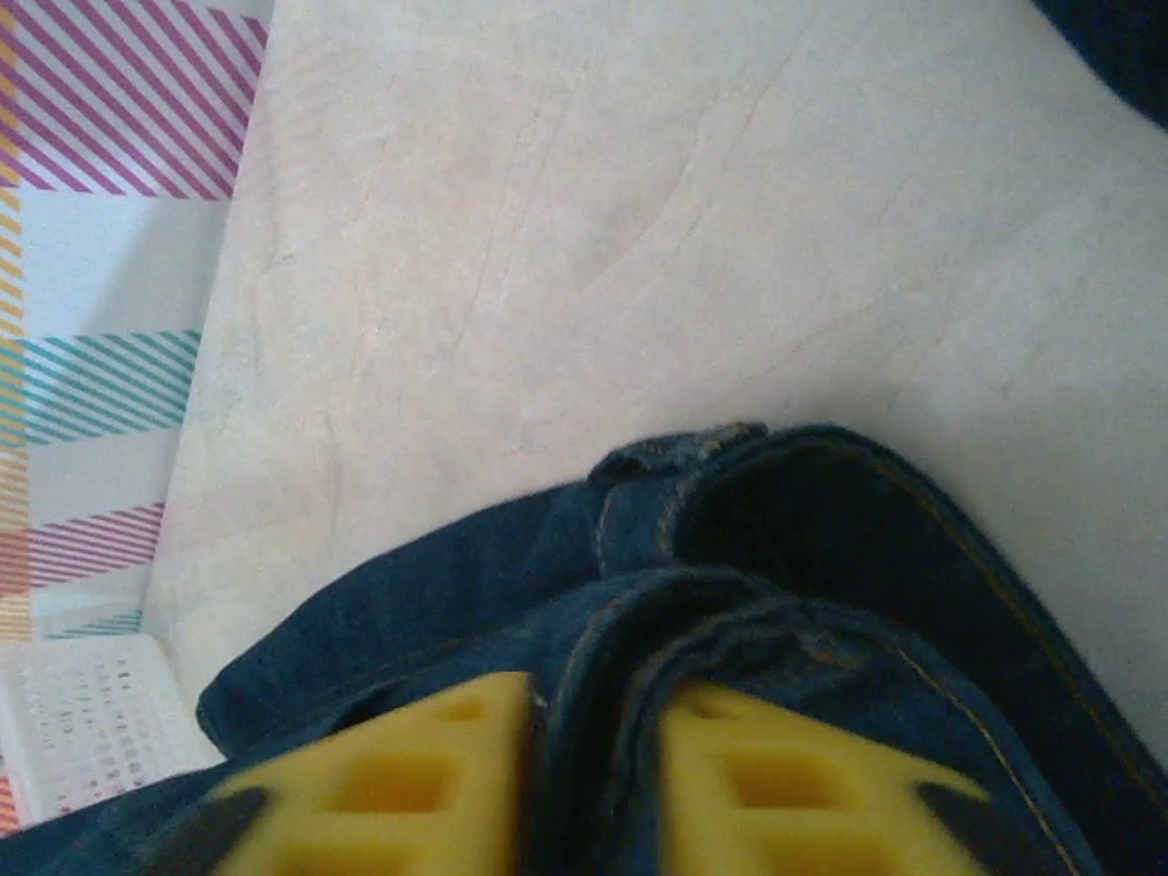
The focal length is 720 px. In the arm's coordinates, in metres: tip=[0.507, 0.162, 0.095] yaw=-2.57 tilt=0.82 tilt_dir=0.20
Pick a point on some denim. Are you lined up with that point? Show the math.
Denim: at (792, 566)
Where the gripper would land if it went straight down: (827, 574)
Offset right in the image ~ -0.007 m
Offset up in the image ~ 0.001 m
Image right, in the arm's axes = (cos(yaw), sin(yaw)) = (cos(-2.57), sin(-2.57)) = (-0.841, -0.541)
Image up, in the arm's axes = (-sin(yaw), cos(yaw)) = (0.541, -0.841)
Move = offset right * image right + offset up * image up = -0.007 * (-0.841, -0.541) + 0.001 * (0.541, -0.841) = (0.006, 0.003) m
Goal = tip + move = (0.507, 0.162) + (0.006, 0.003) = (0.513, 0.165) m
Length of the move = sqrt(0.006**2 + 0.003**2) = 0.007 m
Lined up (within 0.02 m)? 0.007 < 0.02, so yes
